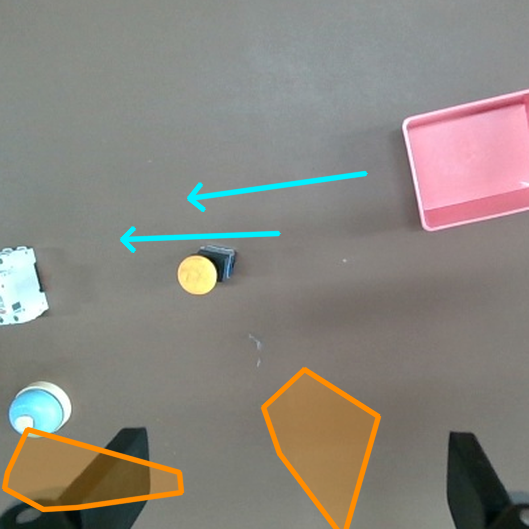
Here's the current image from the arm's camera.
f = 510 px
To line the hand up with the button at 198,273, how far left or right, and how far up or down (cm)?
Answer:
12.1 to the left and 0.7 up
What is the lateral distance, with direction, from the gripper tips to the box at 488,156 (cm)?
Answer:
17.5 to the right
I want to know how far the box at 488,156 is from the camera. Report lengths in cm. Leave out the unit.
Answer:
54.1
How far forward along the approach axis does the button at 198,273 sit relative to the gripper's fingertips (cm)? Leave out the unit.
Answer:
33.8
